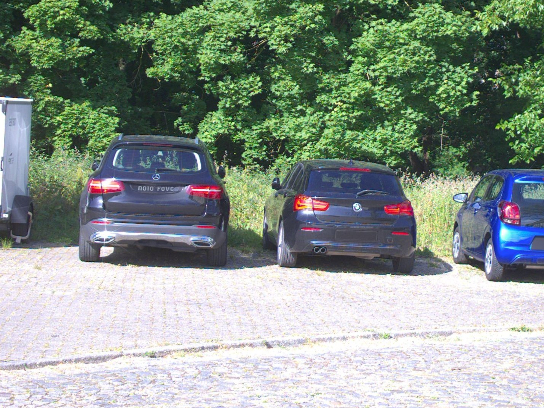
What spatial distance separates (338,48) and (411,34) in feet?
19.1

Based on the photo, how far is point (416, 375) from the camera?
30.9 ft

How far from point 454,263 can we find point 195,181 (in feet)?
15.9

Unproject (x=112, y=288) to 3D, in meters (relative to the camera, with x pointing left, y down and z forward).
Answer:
(1.68, 0.88, 13.73)

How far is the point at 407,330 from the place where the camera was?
38.5 feet

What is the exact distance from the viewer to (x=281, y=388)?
28.6ft

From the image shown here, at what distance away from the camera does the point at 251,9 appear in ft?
99.2

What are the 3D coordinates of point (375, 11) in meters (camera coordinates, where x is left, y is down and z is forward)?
(-2.80, -5.15, 35.12)

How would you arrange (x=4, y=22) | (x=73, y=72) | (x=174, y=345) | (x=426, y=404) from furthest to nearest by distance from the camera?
(x=73, y=72)
(x=4, y=22)
(x=174, y=345)
(x=426, y=404)

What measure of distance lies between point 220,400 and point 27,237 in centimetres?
1080

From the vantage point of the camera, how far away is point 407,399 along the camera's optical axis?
8379mm

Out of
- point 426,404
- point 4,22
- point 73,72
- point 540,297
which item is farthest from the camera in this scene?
point 73,72

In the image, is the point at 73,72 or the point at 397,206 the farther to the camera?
the point at 73,72

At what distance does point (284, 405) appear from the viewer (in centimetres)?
800

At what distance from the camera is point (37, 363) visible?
9.15 m

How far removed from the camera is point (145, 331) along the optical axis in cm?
1099

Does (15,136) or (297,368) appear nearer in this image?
(297,368)

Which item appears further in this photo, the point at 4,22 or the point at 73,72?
the point at 73,72

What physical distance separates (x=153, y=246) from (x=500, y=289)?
434 cm

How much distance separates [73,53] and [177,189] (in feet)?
43.8

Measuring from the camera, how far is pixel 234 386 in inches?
338

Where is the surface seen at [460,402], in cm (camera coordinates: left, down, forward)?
(-119, 125, 824)

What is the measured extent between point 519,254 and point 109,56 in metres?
16.3
